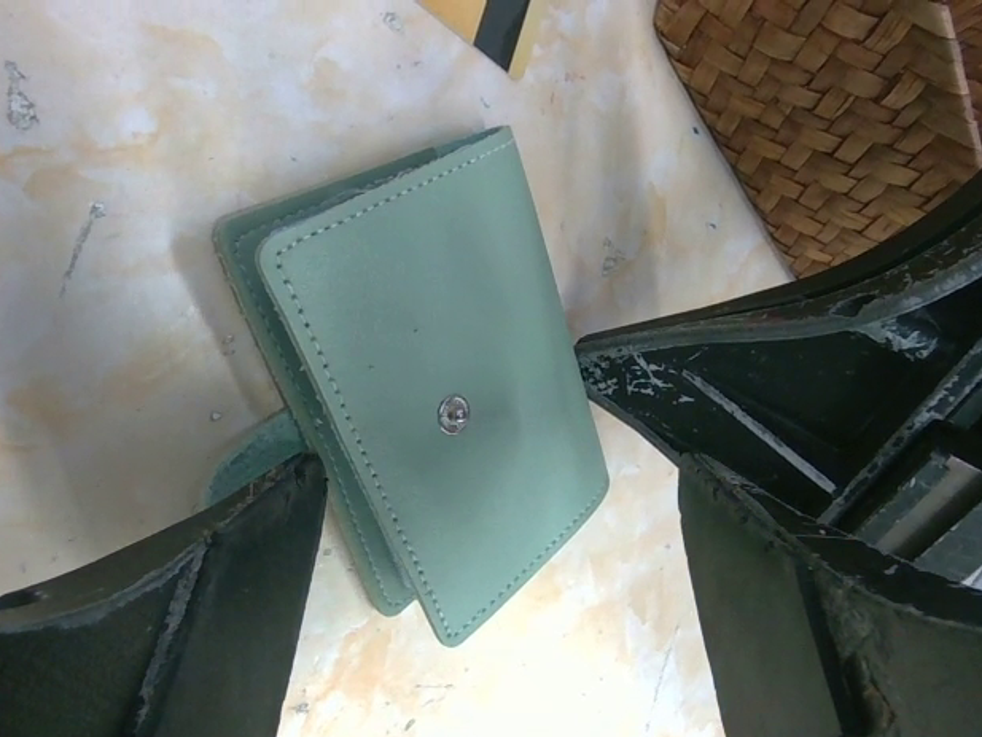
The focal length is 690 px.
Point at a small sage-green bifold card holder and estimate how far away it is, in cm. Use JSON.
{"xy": [392, 277], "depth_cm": 14.1}
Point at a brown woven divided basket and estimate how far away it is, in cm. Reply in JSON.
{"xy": [861, 96], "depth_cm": 19.8}
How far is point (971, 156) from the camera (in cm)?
19.9
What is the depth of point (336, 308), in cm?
13.2
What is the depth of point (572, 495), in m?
0.187
